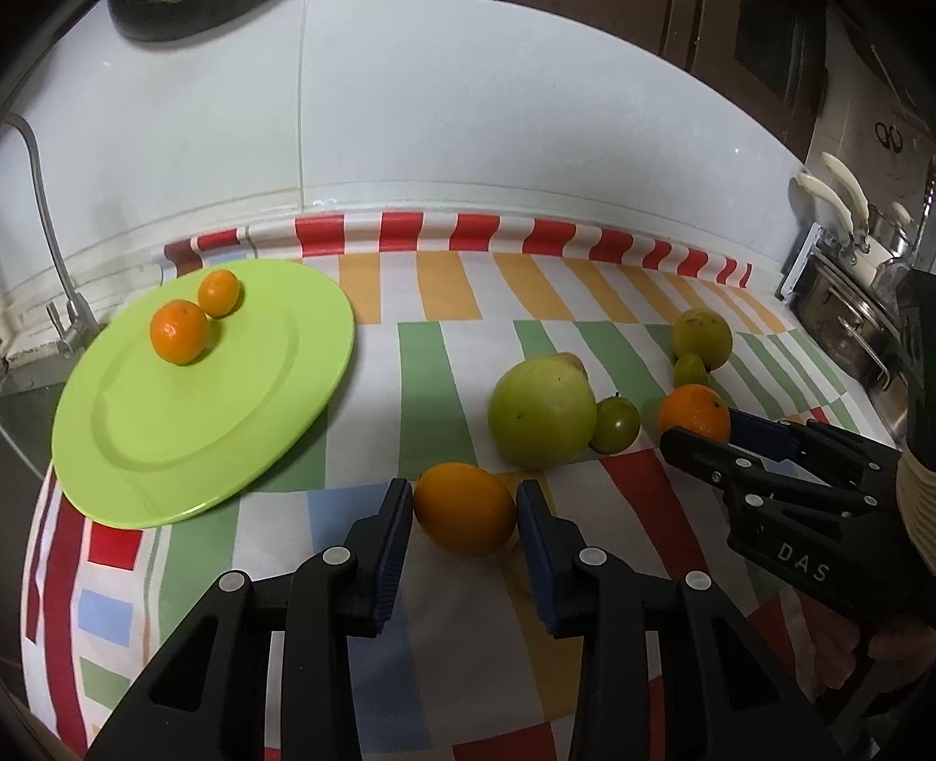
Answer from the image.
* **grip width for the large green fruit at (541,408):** 47 mm
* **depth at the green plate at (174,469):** 126 mm
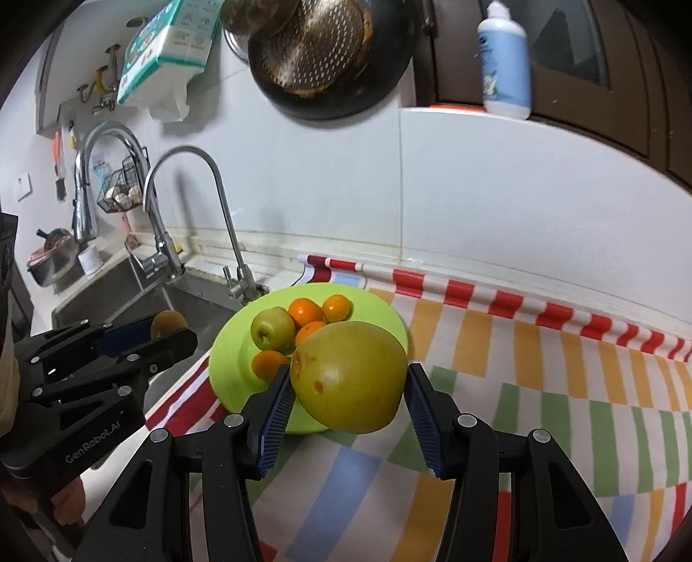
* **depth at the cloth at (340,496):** 163 mm
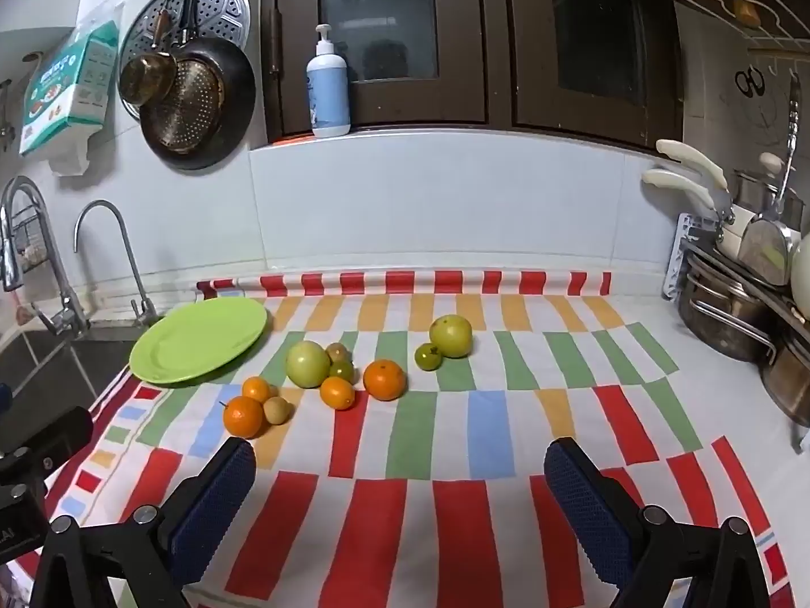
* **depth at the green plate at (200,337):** 459 mm
